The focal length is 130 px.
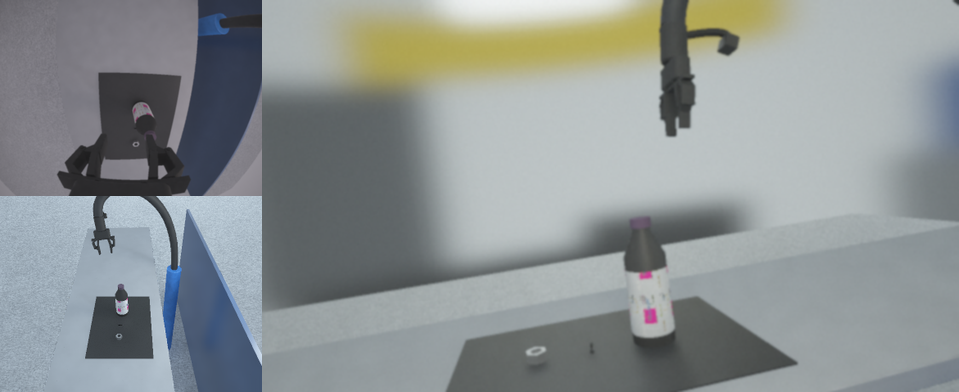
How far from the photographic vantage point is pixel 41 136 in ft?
4.420

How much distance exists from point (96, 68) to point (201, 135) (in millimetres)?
829

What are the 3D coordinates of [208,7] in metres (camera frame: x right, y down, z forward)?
(0.520, -0.624, 0.580)

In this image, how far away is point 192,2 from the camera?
333 mm

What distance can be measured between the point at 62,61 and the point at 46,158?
1.888m

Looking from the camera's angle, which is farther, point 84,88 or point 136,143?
point 136,143

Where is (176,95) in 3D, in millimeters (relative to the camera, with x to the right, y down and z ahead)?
(172, -11, 460)

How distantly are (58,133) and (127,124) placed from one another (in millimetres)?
1270

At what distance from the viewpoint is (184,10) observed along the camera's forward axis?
1.136ft

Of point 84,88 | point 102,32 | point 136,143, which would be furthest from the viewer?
point 136,143

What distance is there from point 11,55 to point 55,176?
80.73 inches

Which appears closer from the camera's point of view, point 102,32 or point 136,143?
point 102,32

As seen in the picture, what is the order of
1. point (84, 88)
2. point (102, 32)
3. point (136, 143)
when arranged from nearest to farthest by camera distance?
point (102, 32), point (84, 88), point (136, 143)

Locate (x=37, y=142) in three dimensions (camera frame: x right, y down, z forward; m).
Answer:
(-1.342, 0.620, 1.377)

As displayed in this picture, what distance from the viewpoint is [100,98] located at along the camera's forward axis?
1.445ft

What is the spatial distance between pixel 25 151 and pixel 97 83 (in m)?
2.146

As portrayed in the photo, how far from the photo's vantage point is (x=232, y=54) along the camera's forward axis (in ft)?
1.583

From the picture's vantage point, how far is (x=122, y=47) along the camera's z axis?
0.386m

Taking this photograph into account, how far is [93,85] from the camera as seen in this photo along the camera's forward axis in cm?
42.3

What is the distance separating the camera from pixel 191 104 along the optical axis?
958 millimetres

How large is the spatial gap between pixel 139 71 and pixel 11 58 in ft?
5.187

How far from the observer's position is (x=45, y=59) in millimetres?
1029
